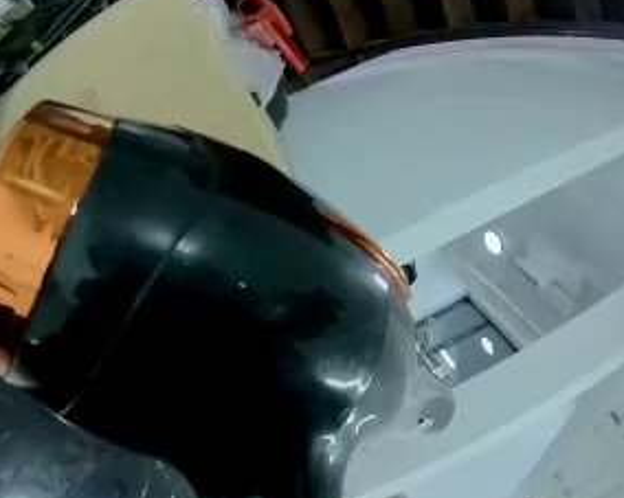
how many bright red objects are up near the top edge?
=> there's one bright red object near the top.
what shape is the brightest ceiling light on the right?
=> it looks like a rounded oval.
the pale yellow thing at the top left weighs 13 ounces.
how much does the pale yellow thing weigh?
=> it weighs 13 ounces.
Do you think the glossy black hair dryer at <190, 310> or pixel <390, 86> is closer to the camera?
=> The glossy black hair dryer at <190, 310>
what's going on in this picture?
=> a glossy black object with a shiny copper-coloured end fills the left side, with a pale yellow thing behind it and a white wall or ceiling area with lights on the right.
